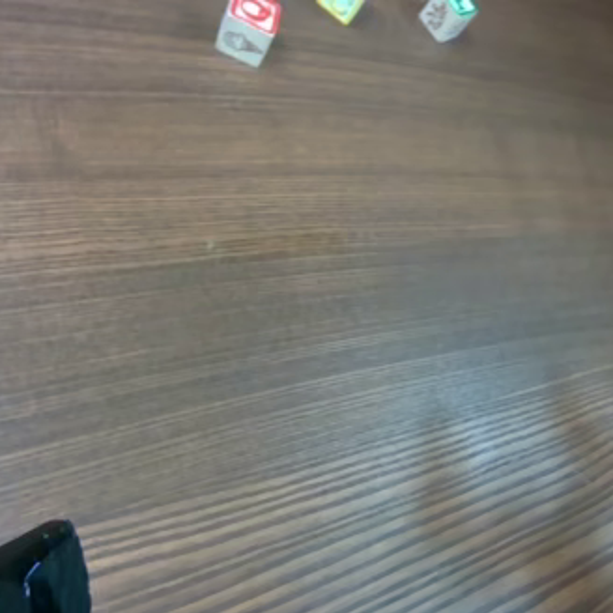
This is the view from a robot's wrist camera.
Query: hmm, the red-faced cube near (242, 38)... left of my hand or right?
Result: left
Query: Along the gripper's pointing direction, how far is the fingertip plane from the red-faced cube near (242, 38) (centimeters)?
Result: 35.2
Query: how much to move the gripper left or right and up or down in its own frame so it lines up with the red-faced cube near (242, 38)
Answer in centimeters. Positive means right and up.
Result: -8.7, 7.4
